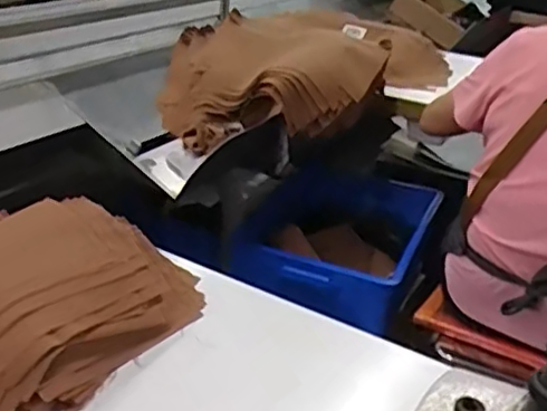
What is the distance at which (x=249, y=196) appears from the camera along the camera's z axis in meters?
1.57

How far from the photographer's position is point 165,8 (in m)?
1.47

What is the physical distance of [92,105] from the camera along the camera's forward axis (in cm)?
126.7

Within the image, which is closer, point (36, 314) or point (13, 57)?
point (36, 314)

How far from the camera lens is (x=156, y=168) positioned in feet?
3.86

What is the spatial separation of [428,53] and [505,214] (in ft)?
2.30

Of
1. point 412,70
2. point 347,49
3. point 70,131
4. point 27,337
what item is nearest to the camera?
point 27,337

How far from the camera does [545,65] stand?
3.366 feet

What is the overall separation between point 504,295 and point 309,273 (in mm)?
369

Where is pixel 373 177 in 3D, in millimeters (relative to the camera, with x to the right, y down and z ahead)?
(294, -81, 2066)

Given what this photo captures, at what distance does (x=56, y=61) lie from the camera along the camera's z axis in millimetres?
1275

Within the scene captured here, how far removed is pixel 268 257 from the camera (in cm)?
131.8

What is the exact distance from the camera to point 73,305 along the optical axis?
0.56m

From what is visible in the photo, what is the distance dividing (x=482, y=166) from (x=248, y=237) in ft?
1.73

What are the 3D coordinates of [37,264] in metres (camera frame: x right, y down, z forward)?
(-0.212, 0.052, 0.582)

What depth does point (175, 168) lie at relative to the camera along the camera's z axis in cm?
120.0

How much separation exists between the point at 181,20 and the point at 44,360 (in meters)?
1.10

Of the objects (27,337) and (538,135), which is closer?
(27,337)

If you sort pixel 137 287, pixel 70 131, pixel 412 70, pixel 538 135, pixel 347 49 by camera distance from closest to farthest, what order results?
pixel 137 287 < pixel 538 135 < pixel 70 131 < pixel 347 49 < pixel 412 70

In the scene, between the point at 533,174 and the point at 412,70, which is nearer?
the point at 533,174

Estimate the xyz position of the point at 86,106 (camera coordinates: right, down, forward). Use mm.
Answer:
(-354, -186, 1258)

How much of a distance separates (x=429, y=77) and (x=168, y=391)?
3.999ft

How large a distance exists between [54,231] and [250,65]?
0.82 meters
